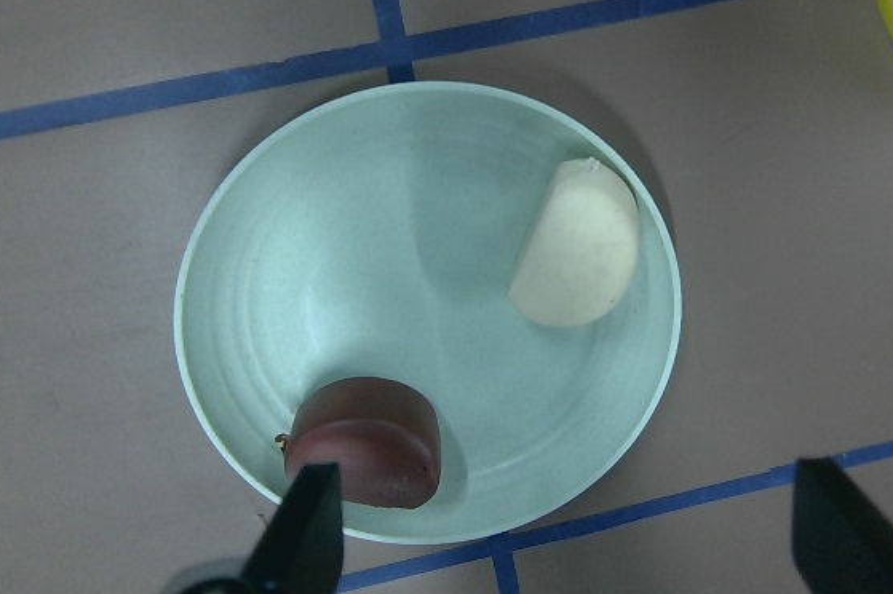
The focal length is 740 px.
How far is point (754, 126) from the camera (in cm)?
31.3
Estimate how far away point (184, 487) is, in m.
0.326
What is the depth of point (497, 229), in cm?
30.8
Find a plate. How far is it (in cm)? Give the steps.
Pixel: (352, 251)
Endpoints: (174, 312), (679, 312)
Apparent size = 679 - 174 = 505 px
Actual size ~ 19.7 cm
Depth = focal length * actual size / apparent size = 740 * 19.7 / 505 = 28.9 cm
